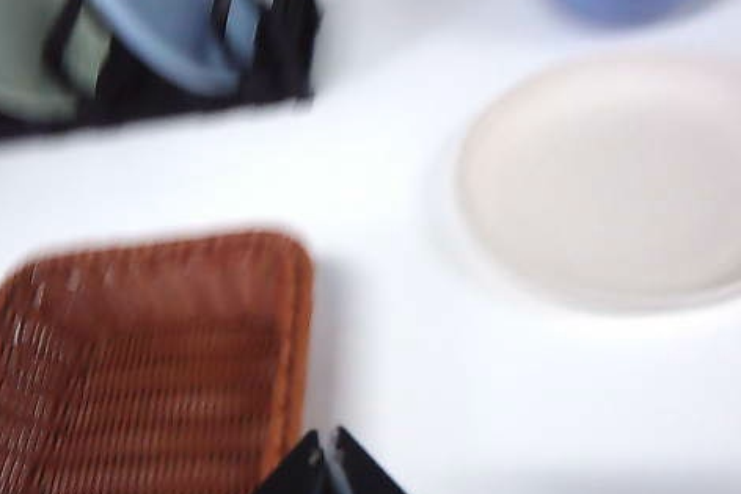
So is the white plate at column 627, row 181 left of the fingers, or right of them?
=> right
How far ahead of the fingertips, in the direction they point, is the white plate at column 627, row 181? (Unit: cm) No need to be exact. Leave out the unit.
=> 31
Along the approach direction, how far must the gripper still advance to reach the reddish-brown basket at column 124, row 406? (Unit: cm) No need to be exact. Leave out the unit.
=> 26
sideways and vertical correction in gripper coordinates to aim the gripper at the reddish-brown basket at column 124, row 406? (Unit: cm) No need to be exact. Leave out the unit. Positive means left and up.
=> (12, -14)
